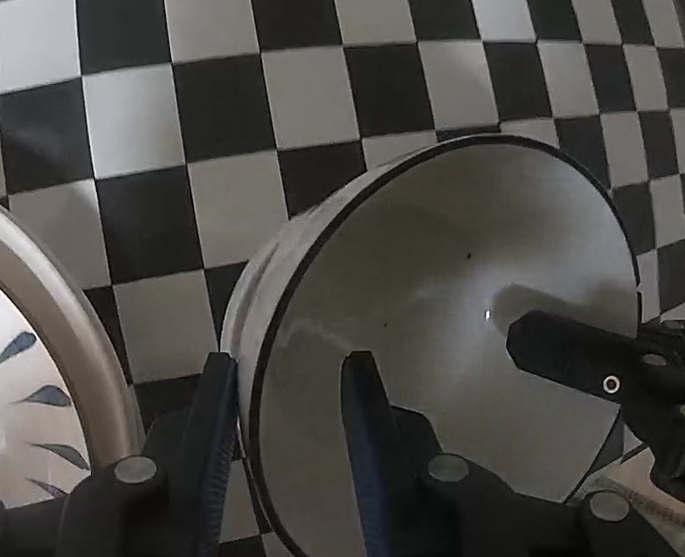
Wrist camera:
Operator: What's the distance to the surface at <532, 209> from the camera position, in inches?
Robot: approximately 5.6 in
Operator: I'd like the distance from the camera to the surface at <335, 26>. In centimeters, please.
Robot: approximately 22.5 cm
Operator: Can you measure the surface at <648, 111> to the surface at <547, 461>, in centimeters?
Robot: approximately 25.6 cm
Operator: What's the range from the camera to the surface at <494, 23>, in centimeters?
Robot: approximately 25.3 cm
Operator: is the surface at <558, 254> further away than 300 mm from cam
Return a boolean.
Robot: false
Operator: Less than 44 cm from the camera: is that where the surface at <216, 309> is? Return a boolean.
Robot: true
